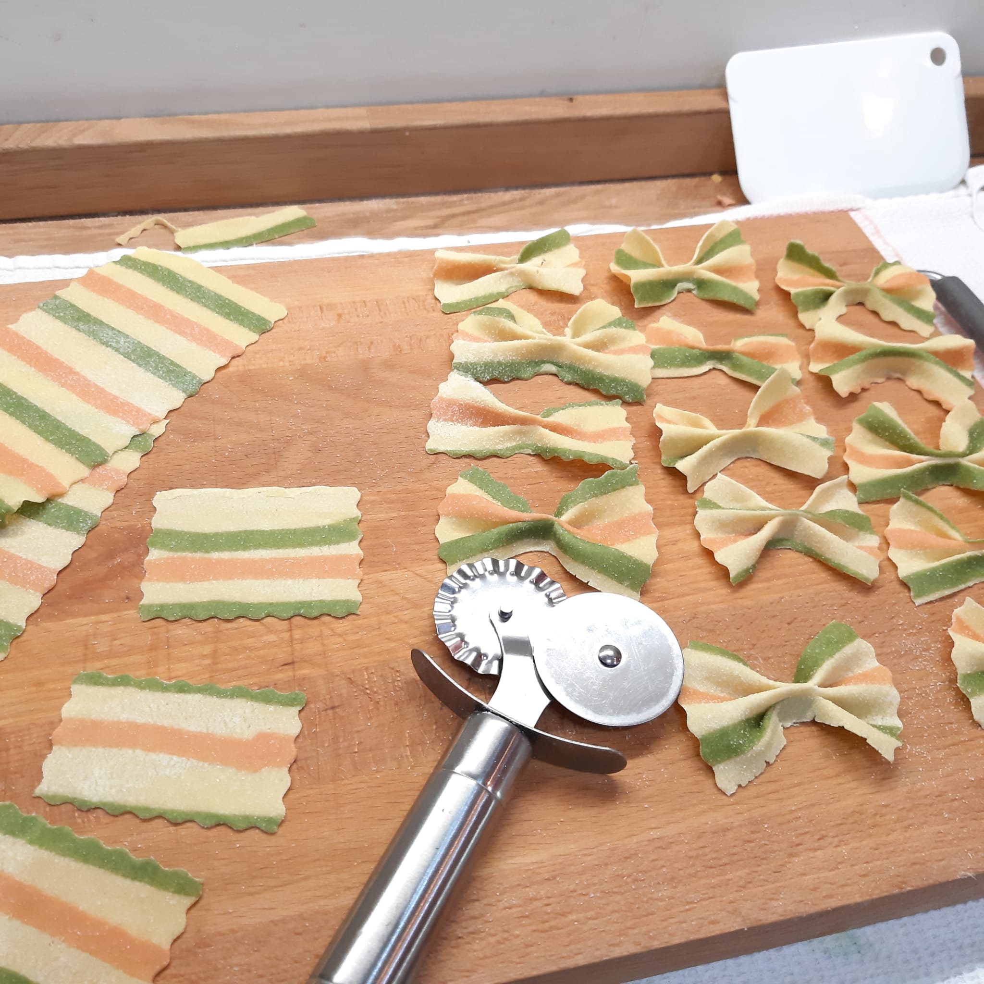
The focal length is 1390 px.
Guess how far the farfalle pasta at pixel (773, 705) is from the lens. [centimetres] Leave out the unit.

36.5

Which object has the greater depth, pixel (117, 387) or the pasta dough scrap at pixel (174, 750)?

pixel (117, 387)

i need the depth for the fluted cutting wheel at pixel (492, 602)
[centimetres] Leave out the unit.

37.1

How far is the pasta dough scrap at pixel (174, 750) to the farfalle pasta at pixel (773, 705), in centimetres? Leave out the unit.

15.5

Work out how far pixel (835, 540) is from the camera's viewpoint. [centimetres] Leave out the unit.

39.9

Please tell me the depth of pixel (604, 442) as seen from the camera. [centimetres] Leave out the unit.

41.9

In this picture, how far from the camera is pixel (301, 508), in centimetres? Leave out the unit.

39.5

